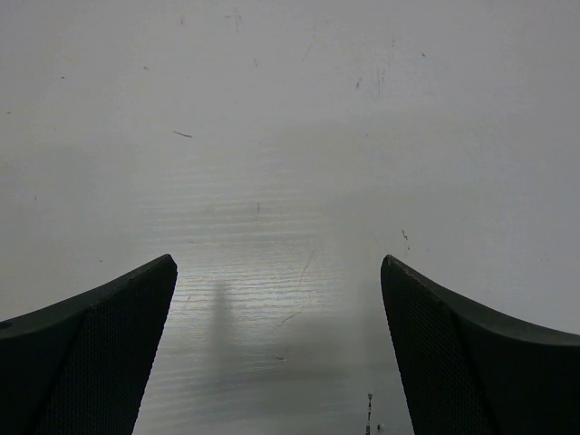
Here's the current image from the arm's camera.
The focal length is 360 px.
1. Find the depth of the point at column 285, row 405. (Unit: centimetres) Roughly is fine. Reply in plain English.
The depth of the point at column 285, row 405 is 17 centimetres.
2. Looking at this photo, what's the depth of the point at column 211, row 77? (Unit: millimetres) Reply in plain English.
The point at column 211, row 77 has a depth from the camera of 221 millimetres.
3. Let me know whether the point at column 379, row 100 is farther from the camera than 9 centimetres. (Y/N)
Y
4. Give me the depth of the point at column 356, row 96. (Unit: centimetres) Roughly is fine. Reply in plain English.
From where the picture was taken, the point at column 356, row 96 is about 22 centimetres away.
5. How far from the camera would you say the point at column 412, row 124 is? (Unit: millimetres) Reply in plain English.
The point at column 412, row 124 is at a depth of 212 millimetres.
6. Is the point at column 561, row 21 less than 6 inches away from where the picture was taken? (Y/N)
N
